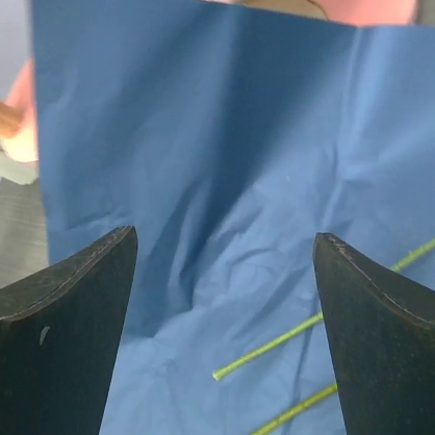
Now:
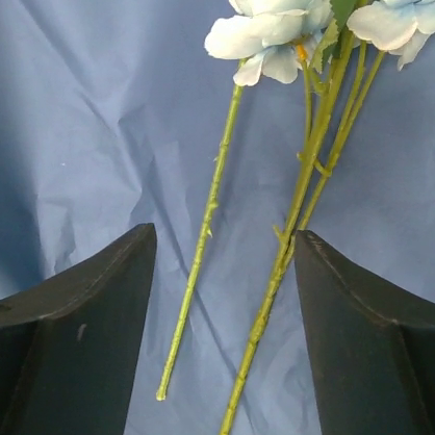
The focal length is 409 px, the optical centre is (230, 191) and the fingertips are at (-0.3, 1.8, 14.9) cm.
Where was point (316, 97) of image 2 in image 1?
out of view
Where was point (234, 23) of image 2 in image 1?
out of view
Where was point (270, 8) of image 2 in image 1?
out of view
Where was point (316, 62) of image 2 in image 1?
out of view
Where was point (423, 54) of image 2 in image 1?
out of view
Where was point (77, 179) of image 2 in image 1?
[286, 192]
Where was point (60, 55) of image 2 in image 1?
[343, 118]
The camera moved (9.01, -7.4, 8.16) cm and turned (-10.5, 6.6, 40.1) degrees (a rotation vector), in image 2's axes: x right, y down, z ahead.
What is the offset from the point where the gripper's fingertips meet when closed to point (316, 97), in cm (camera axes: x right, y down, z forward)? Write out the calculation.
Same point in image 1: out of view, so can't triangulate
Depth ≈ 21.3 cm
Right of the camera = (x - centre x) × depth / focal length = (316 - 230) × 21.3 / 409 = 4.5 cm
Down from the camera = (y - centre y) × depth / focal length = (97 - 191) × 21.3 / 409 = -4.9 cm
From the fingertips = (right, down, depth) - fingertips = (4.5, -4.9, 21.3) - (-0.3, 1.8, 14.9) = (4.8, -6.7, 6.4) cm
Between the fingers? no
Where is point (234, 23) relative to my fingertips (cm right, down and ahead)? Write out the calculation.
Same point in image 1: out of view, so can't triangulate
Depth ≈ 18.1 cm
Right of the camera = (x - centre x) × depth / focal length = (234 - 230) × 18.1 / 409 = 0.2 cm
Down from the camera = (y - centre y) × depth / focal length = (23 - 191) × 18.1 / 409 = -7.4 cm
From the fingertips = (right, down, depth) - fingertips = (0.2, -7.4, 18.1) - (-0.3, 1.8, 14.9) = (0.5, -9.2, 3.2) cm
Between the fingers? no
